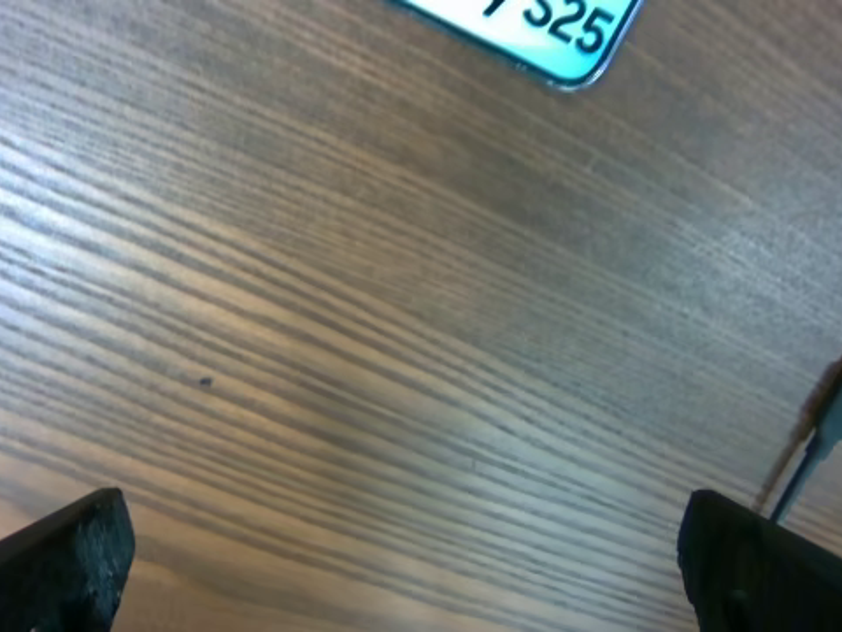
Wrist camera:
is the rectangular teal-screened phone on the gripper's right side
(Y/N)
Y
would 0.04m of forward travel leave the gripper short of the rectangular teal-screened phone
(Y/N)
Y
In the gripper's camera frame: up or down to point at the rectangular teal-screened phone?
up
